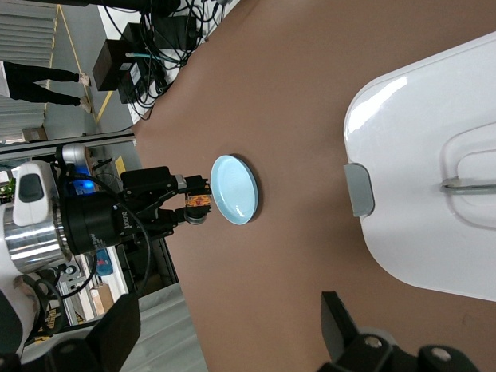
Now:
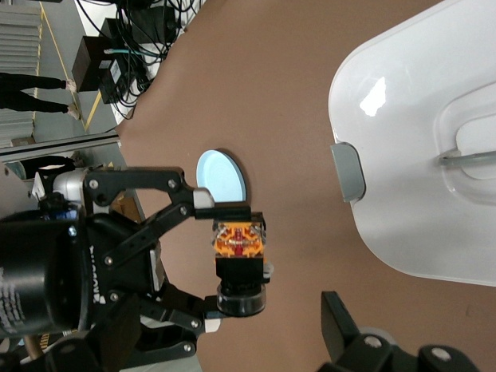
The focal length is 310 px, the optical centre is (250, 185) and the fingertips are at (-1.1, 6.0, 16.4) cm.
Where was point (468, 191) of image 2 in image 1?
[467, 216]
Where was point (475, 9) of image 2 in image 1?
[479, 60]
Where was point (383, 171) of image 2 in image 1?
[390, 190]
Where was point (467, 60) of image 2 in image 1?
[470, 101]
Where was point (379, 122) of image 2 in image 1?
[390, 148]
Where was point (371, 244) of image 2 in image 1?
[376, 255]
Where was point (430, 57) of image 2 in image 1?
[438, 95]
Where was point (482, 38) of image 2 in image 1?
[484, 84]
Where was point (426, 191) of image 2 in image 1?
[428, 213]
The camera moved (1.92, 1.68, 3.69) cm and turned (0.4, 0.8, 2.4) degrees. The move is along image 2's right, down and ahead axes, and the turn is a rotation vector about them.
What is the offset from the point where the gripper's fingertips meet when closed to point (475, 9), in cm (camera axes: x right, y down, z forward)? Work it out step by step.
Same point in image 1: (479, 60)
Lens distortion: small
Corrected for the turn = (479, 60) rotated by (-0.4, -0.8, -2.4) degrees = (466, 54)
Parallax in y = 54 − 9 = 45 px
Pixels from centre = 54 − 185 = -131 px
Depth = (focal length × move down − pixels from centre × move ahead) / parallax = (310 × 1.68 − (-131) × 3.69) / 45 = (520.8 − (-483.39)) / 45 = 1004.19 / 45 = 22.3 cm
Right of the camera ≈ 16.4 cm
Down from the camera ≈ -12.8 cm
From the fingertips = (right, down, depth) − fingertips = (16.4, -12.8, 22.3) − (-1.1, 6.0, 16.4) = (17.5, -18.8, 5.9) cm
Would the fingertips close on that exact spot? no
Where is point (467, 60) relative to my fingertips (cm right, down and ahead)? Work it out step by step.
Same point in image 1: (470, 101)
Lens distortion: small
Corrected for the turn = (470, 101) rotated by (-0.4, -0.8, -2.4) degrees = (460, 95)
Parallax in y = 95 − 60 = 35 px
Pixels from centre = 95 − 185 = -90 px
Depth = (focal length × move down − pixels from centre × move ahead) / parallax = (310 × 1.68 − (-90) × 3.69) / 35 = (520.8 − (-332.1)) / 35 = 852.9 / 35 = 24.4 cm
Right of the camera ≈ 17.3 cm
Down from the camera ≈ -10.0 cm
From the fingertips = (right, down, depth) − fingertips = (17.3, -10.0, 24.4) − (-1.1, 6.0, 16.4) = (18.4, -16.0, 8.0) cm
Would the fingertips close on that exact spot? no
